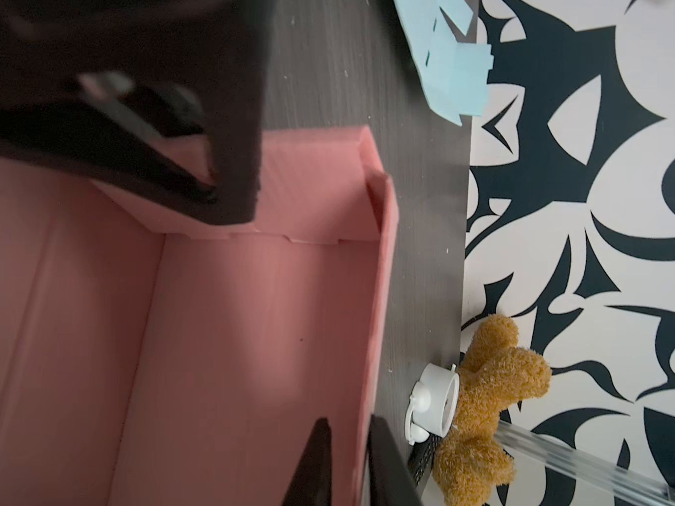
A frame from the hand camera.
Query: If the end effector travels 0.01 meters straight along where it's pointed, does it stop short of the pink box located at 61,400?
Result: yes
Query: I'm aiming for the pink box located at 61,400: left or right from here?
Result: left
